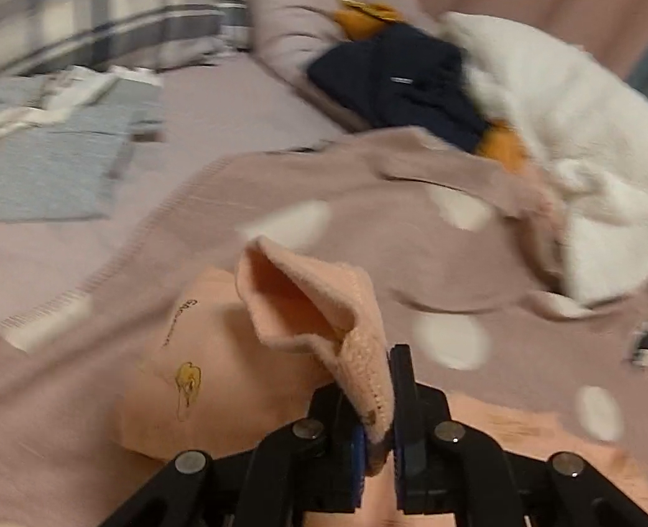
| estimated 3D distance, the spotted blanket @ [73, 413] to the surface at [279, 477] (mm) | 160 |
| larger camera distance the surface at [279, 477] or the surface at [527, 162] | surface at [527, 162] |
| depth at the surface at [232, 106] (mm) | 421 |
| which farther the surface at [545, 101] or the spotted blanket @ [73, 413] | surface at [545, 101] |
| farther target (the surface at [439, 292], the surface at [543, 106]) | surface at [543, 106] |
| the surface at [360, 35] range from camera (mm) | 521 |
